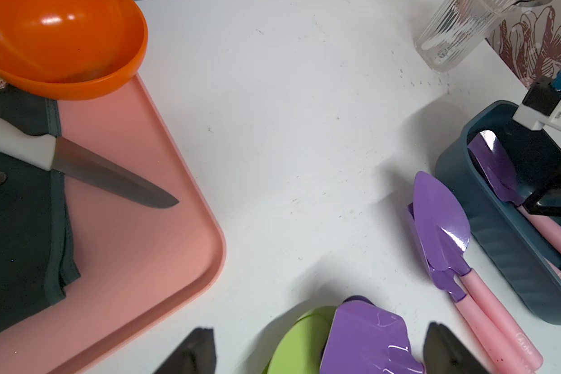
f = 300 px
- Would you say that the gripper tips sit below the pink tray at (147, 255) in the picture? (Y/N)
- Y.
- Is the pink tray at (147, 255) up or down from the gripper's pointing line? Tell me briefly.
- It's down in the gripper's frame.
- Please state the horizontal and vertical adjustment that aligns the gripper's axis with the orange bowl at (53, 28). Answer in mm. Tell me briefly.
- Move the gripper 225 mm left and 69 mm up.
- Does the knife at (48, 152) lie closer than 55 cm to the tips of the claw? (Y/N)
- Y
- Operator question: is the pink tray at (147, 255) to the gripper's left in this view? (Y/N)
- Y
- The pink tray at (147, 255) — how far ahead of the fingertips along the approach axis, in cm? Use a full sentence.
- The remaining forward travel before the fingers are even with the pink tray at (147, 255) is 11.9 cm.
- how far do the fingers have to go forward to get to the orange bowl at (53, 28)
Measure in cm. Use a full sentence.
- Along the gripper's pointing direction, the orange bowl at (53, 28) lies ahead of the fingertips by 21.5 cm.
